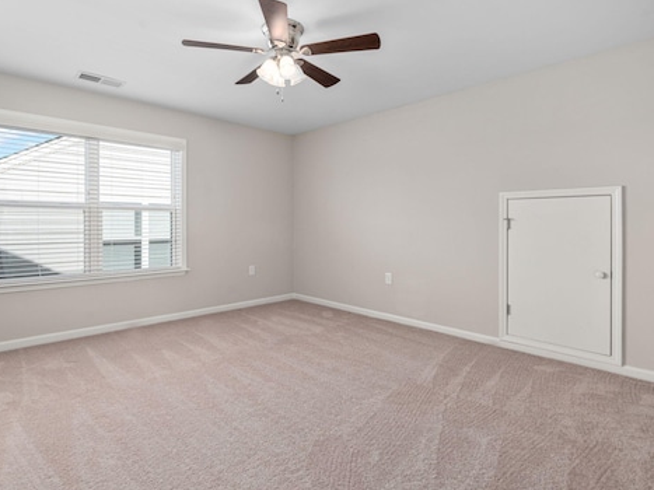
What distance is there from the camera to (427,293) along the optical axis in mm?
4338

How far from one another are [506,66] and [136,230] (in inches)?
156

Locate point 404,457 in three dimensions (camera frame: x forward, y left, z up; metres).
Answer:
(1.94, -0.37, -1.06)

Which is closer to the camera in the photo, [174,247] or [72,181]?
[72,181]

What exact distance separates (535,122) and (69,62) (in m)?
4.01

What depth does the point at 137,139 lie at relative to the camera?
4.11m

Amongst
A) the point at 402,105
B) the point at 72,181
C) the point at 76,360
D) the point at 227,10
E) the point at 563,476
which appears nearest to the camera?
the point at 563,476

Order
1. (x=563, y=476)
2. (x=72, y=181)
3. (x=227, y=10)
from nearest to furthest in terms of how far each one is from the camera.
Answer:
1. (x=563, y=476)
2. (x=227, y=10)
3. (x=72, y=181)

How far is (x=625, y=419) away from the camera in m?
2.42

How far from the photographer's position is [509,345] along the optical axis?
12.2 feet

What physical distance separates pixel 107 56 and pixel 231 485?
3200mm

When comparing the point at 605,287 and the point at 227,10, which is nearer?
the point at 227,10

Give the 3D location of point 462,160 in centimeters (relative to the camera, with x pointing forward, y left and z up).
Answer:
(402, -134, 85)

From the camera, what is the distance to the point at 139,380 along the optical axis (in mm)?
2740

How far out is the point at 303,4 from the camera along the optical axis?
239cm

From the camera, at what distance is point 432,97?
13.8ft

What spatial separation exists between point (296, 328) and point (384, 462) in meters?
2.44

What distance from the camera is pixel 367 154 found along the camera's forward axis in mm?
4859

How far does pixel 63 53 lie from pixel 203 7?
4.61 ft

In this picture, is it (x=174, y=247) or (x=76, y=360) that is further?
(x=174, y=247)

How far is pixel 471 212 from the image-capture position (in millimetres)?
3987

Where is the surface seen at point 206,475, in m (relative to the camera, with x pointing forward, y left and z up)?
(1.72, 0.56, -1.06)

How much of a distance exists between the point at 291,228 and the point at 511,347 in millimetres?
3307
